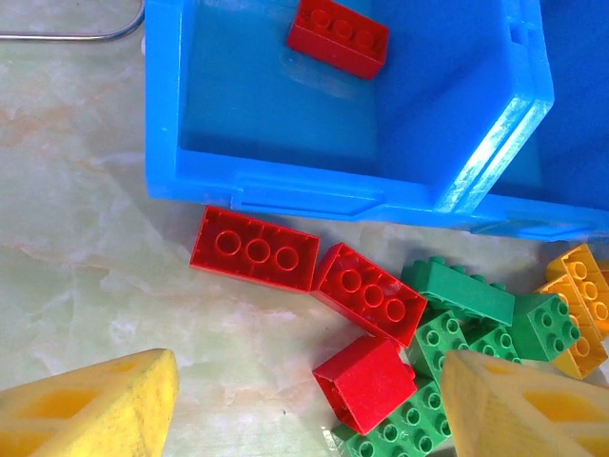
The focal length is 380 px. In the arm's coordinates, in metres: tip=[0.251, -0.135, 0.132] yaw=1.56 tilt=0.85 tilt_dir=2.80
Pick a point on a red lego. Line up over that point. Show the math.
Red lego: pixel (366, 381)
Where the gripper would land: (234, 338)
Gap right in the picture ~ 0.063 m
Gap up in the picture ~ -0.020 m
Picture right, in the arm's axes = (cos(yaw), sin(yaw)) = (cos(1.56), sin(1.56)) = (0.011, 1.000)
Picture up, in the arm's axes = (-sin(yaw), cos(yaw)) = (-1.000, 0.011)
Move = gap right * picture right + gap up * picture up = 0.063 * (0.011, 1.000) + (-0.020) * (-1.000, 0.011) = (0.021, 0.063) m
Target = tip + move = (0.251, -0.135) + (0.021, 0.063) = (0.272, -0.072) m
Length of the move = sqrt(0.021**2 + 0.063**2) = 0.066 m
Lined up to begin with (within 0.02 m)? 0.066 >= 0.02, so no
